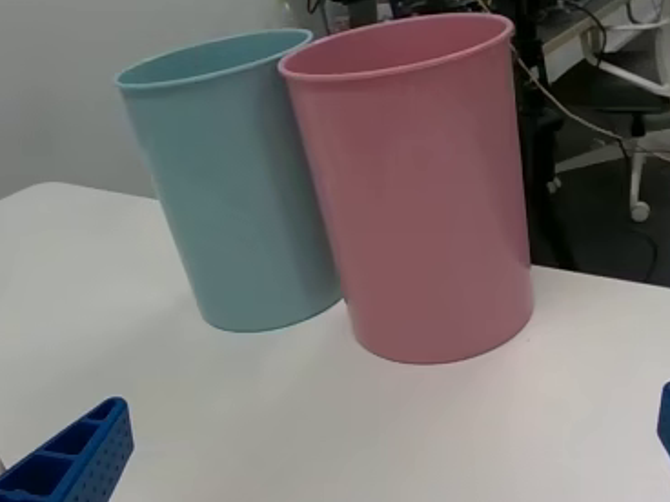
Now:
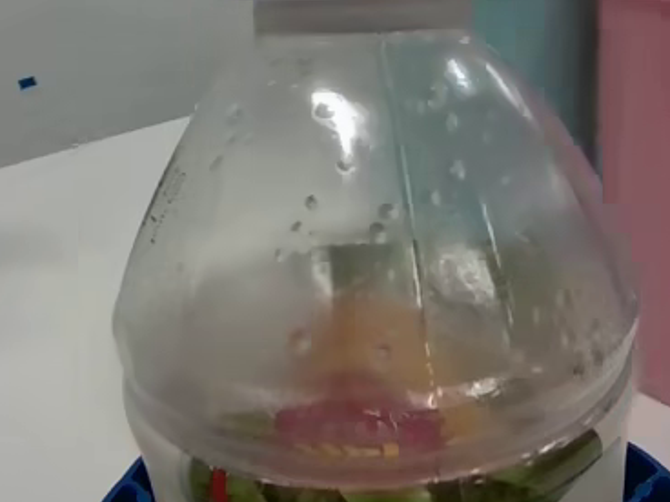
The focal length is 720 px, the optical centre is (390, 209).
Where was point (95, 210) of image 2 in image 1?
out of view
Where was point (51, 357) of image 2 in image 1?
out of view
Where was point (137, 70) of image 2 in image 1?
out of view
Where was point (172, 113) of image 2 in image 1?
[28, 178]
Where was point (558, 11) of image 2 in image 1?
[264, 86]
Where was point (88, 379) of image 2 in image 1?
out of view
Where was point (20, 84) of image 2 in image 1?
out of view
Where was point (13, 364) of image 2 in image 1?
out of view
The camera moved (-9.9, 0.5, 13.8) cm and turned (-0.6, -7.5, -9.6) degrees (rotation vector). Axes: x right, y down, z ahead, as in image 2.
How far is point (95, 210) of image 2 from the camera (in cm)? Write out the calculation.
In image 1: out of view, so can't triangulate
Estimated depth ≈ 71.4 cm
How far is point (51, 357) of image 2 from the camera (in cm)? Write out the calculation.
In image 1: out of view, so can't triangulate
Estimated depth ≈ 47.9 cm
